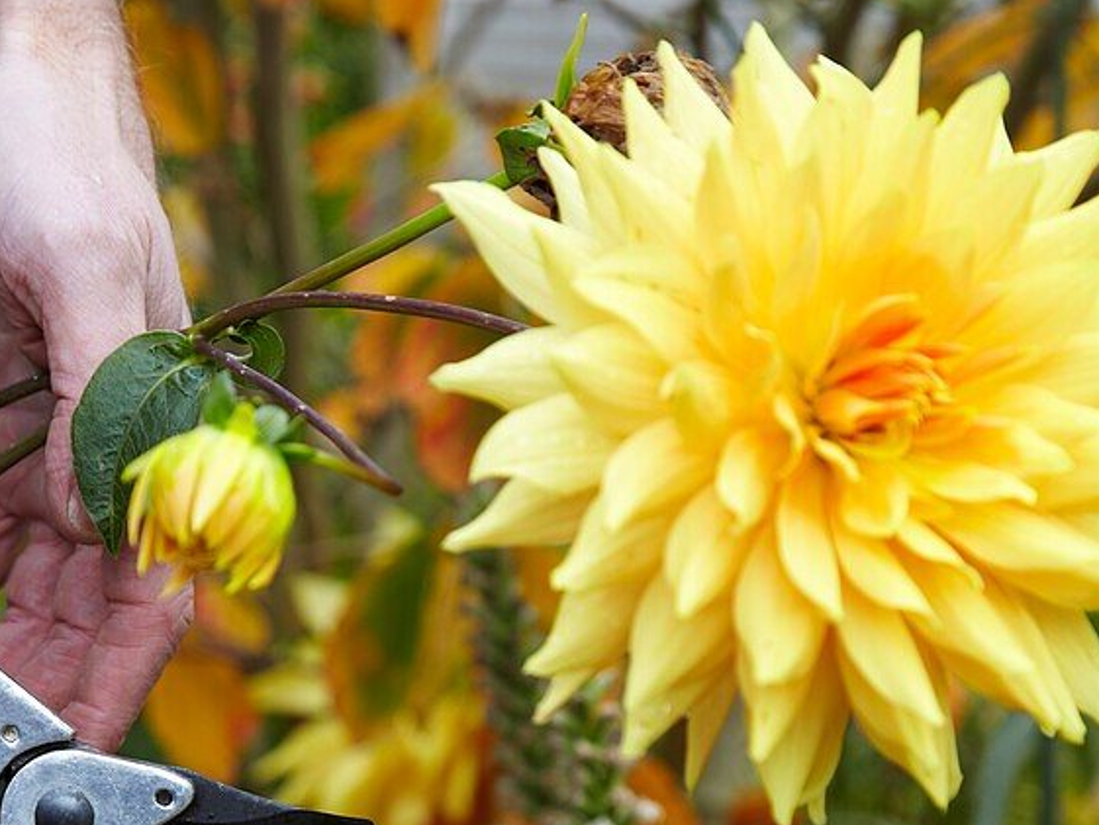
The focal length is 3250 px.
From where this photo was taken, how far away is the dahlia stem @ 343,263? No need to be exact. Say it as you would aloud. Six hundred thirty-six millimetres.
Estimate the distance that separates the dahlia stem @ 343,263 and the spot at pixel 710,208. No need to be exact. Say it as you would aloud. Ninety-one millimetres.
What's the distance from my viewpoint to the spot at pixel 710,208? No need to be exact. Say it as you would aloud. Five hundred seventy-two millimetres.
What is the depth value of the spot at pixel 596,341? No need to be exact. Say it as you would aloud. Five hundred sixty-nine millimetres.
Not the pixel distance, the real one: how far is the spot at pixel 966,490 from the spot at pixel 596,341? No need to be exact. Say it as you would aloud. Seventy-two millimetres.
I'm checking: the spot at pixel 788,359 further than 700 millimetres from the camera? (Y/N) N.
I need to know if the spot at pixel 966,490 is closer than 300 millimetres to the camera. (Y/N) N.
